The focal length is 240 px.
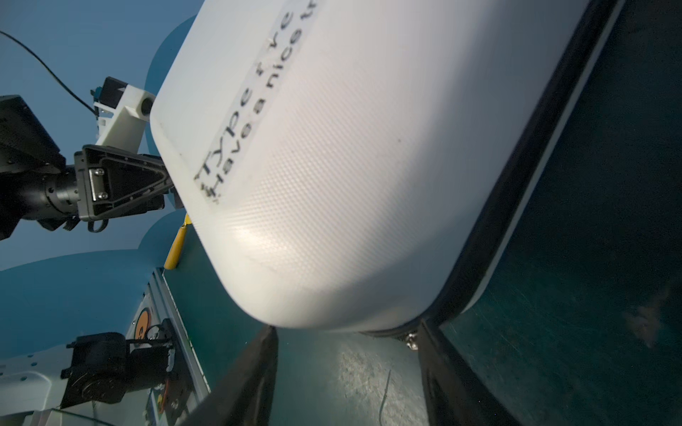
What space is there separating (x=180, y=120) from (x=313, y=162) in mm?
130

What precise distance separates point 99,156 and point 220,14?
174 millimetres

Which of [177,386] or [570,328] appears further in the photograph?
[177,386]

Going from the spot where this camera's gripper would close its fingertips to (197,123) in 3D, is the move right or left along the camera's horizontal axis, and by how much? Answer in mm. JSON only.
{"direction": "left", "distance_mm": 80}

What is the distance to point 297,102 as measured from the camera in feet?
0.269

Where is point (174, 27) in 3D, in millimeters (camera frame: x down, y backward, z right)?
(-403, -599, -422)

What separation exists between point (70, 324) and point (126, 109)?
2.273ft

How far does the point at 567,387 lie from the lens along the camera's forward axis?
0.161 m

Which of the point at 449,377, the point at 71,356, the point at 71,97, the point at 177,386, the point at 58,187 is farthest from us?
the point at 71,97

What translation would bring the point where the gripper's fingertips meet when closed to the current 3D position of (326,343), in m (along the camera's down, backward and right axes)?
(0.109, -0.187, -0.017)

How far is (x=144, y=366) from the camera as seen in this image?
0.428 meters

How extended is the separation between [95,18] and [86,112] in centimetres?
18.8

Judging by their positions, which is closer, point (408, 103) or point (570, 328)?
point (408, 103)

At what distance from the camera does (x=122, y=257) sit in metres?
0.645

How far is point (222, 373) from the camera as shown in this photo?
1.245ft

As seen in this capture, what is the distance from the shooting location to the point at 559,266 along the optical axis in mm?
181

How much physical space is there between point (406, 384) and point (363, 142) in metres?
0.235

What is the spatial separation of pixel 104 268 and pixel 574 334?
913mm

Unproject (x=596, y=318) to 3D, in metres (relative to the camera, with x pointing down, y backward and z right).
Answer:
(0.077, -0.162, 0.173)

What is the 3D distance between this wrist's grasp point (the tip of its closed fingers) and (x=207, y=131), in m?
0.109

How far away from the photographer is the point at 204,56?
0.531ft

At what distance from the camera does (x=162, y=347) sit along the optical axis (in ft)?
1.516

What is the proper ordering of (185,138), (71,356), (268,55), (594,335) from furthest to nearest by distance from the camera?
(71,356) → (594,335) → (185,138) → (268,55)

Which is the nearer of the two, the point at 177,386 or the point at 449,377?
the point at 449,377

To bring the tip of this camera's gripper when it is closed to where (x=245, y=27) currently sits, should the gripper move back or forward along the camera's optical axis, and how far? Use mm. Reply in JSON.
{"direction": "forward", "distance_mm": 36}

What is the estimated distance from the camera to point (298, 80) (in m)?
0.084

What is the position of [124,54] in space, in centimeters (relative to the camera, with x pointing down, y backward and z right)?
(-31.2, -55.1, -50.4)
